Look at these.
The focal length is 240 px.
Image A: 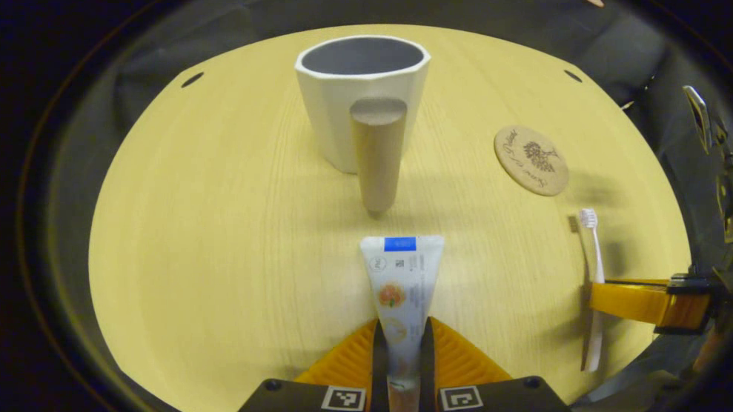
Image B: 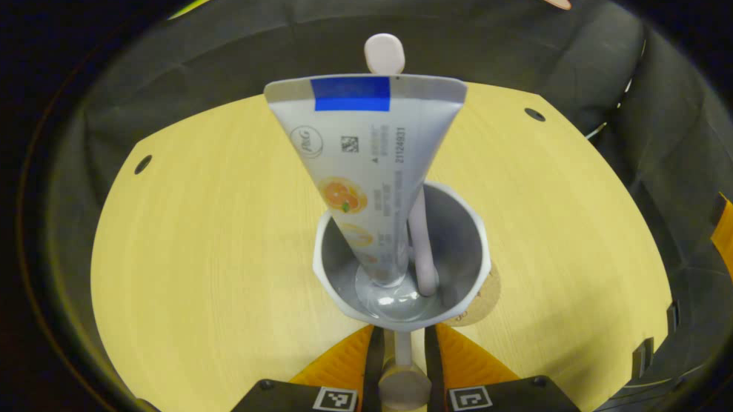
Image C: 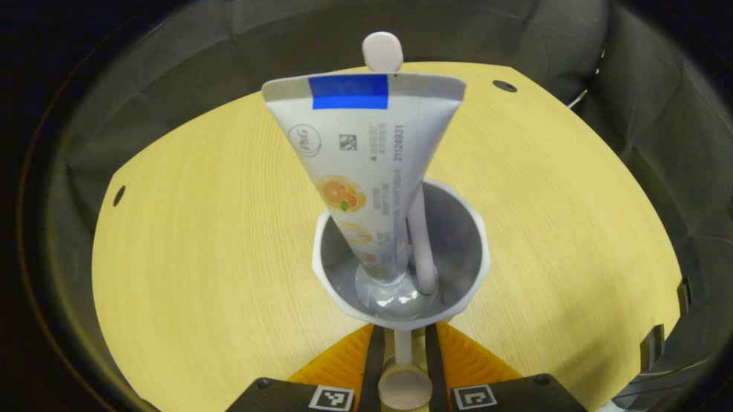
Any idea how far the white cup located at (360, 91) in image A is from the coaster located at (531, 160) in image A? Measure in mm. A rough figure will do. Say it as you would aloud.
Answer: One hundred eighty-four millimetres
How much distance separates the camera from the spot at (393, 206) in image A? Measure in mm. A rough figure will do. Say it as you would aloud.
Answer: One hundred seventy-six millimetres
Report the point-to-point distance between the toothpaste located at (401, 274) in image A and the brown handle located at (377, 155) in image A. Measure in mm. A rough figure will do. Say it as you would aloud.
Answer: Eighty-four millimetres
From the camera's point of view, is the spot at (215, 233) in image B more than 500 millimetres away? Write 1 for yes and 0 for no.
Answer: 0
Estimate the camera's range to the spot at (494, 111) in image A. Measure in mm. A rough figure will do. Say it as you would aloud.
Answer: Two hundred twenty-five millimetres
